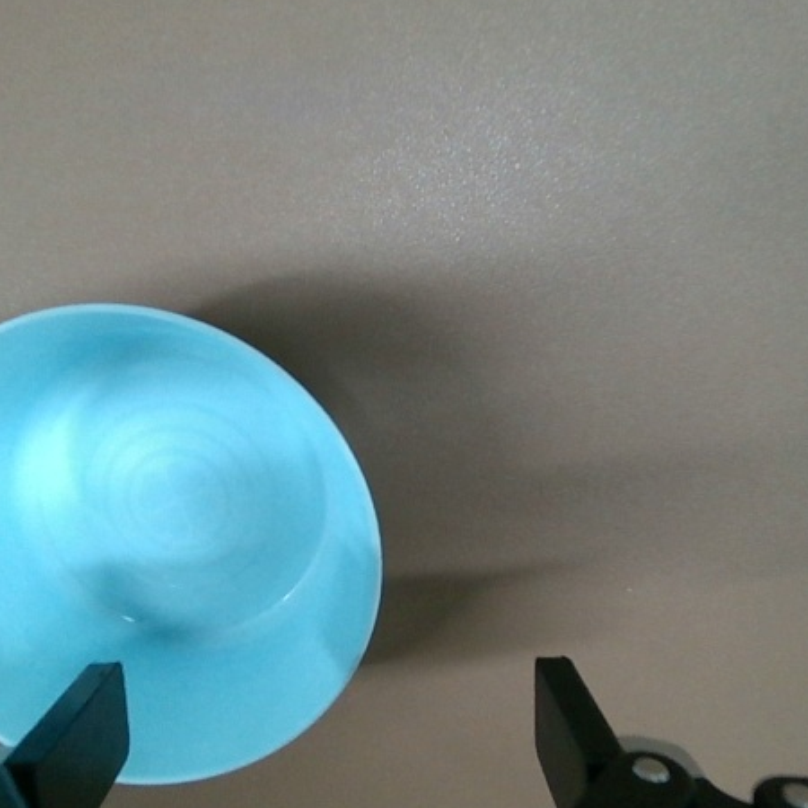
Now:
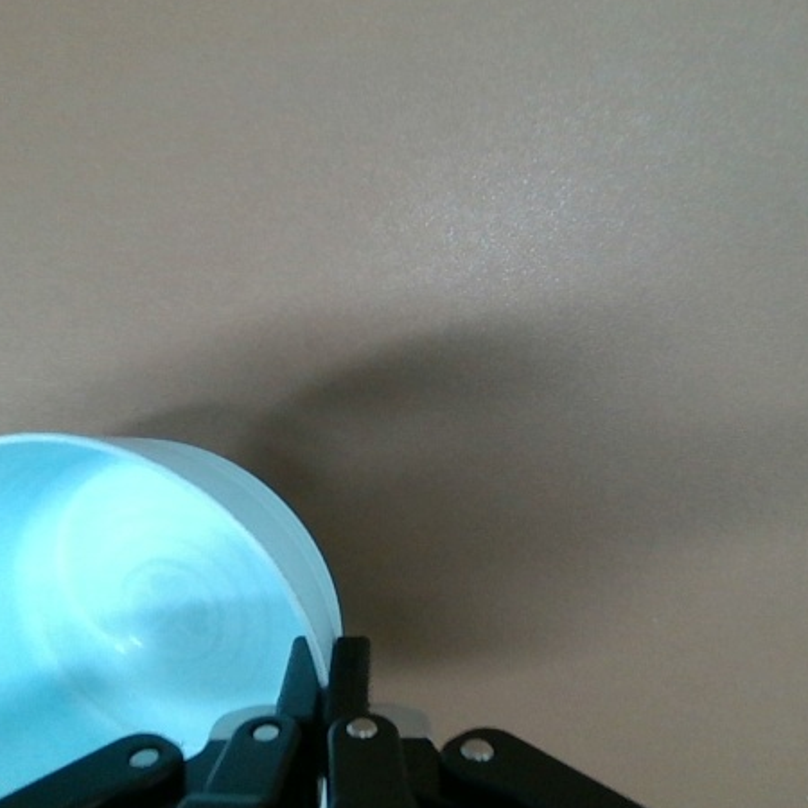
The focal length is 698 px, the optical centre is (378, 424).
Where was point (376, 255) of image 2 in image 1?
[338, 130]
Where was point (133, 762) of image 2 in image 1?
on the gripper
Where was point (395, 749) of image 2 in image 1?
on the gripper
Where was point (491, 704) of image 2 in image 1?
[436, 677]
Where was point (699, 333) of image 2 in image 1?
[715, 258]
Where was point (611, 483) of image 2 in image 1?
[596, 431]
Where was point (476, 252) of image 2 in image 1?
[462, 136]
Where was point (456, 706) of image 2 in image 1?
[397, 678]
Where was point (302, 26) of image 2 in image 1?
out of view
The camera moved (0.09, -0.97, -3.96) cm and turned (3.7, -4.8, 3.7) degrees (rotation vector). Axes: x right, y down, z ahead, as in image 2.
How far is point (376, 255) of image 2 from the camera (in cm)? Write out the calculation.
Same point in image 1: (338, 130)
Lens distortion: small
With the camera's turn undone = (338, 130) rotated by (-3.7, 4.8, -3.7) degrees = (380, 184)
Disparity in y = 184 - 255 = -71 px
Pixels from centre = 184 - 424 = -240 px
Depth = (focal length × move down - pixels from centre × move ahead) / disparity = (698 × (-0.97) - (-240) × (-3.96)) / (-71) = (-677.06 - 950.4) / (-71) = -1627.46 / (-71) = 22.9 cm
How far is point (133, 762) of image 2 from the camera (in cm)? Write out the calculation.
Same point in image 1: it moves with the camera, so can't triangulate
Estimated depth ≈ 10.7 cm
